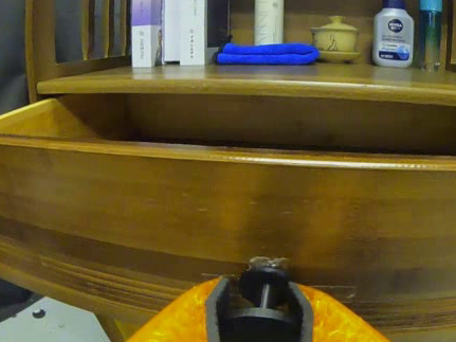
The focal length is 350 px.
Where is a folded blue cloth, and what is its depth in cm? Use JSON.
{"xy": [267, 55], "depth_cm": 43.9}
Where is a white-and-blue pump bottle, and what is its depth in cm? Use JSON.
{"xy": [395, 33], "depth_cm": 47.3}
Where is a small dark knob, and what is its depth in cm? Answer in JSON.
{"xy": [263, 275], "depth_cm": 13.9}
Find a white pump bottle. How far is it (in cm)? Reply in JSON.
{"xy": [270, 3], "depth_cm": 46.7}
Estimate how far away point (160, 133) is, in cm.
45.8
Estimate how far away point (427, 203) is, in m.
0.130
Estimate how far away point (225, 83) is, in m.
0.285
